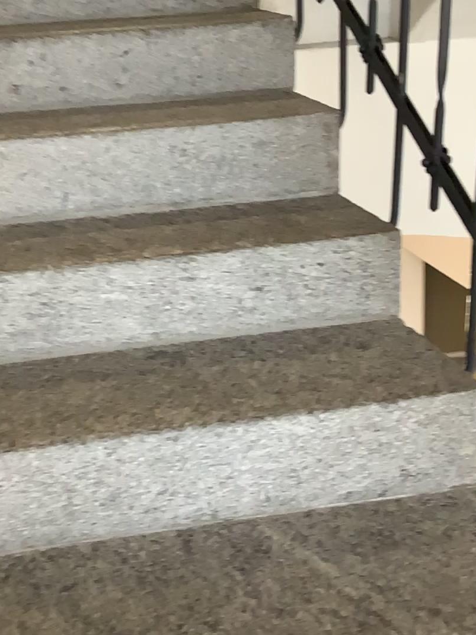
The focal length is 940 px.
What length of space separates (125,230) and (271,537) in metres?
0.62

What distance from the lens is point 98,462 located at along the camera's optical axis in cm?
128

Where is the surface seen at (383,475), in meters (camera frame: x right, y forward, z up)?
(0.21, 1.39, -0.23)

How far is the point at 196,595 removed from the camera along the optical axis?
1196 millimetres

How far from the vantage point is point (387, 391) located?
140cm

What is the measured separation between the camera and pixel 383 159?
2462 millimetres

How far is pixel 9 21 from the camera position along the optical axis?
2.04 meters

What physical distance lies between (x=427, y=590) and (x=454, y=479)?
0.84ft

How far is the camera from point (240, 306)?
62.1 inches

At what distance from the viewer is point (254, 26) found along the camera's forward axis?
7.02 ft

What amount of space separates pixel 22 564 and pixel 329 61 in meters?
1.48

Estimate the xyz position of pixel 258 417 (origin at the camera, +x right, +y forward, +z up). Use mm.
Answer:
(28, 1325, -138)

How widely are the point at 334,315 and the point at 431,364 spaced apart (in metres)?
0.22

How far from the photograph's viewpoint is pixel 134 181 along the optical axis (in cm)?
176

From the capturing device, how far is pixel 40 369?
4.85 feet

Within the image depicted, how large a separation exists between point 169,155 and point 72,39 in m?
0.42

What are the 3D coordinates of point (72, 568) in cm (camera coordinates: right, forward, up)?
(-22, 125, -33)
